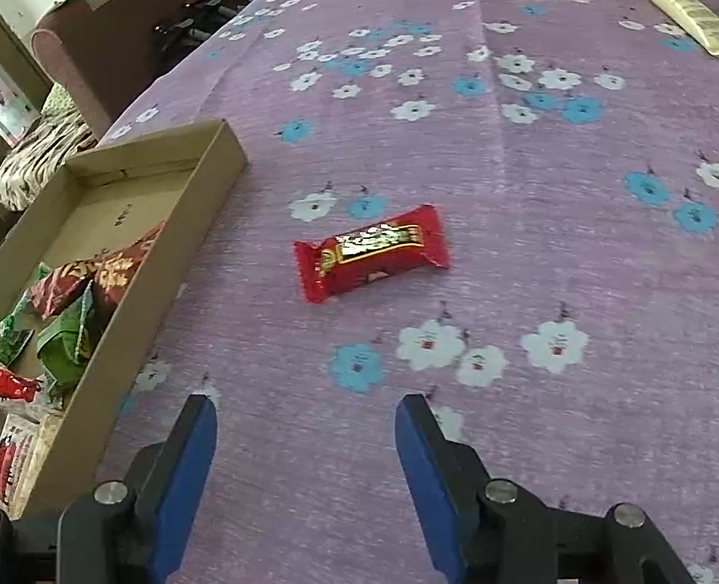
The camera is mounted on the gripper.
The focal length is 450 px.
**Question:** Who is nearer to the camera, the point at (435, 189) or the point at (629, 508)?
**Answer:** the point at (629, 508)

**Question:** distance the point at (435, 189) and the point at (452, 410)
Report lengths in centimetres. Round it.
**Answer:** 12cm

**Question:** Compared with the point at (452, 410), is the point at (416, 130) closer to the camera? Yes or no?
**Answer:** no

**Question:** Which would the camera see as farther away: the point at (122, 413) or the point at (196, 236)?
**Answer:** the point at (196, 236)

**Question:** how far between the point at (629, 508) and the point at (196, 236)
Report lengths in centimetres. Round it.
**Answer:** 24cm

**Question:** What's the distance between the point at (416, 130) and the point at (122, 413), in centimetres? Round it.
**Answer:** 23cm

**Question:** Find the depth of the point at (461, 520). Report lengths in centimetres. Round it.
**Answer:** 7cm

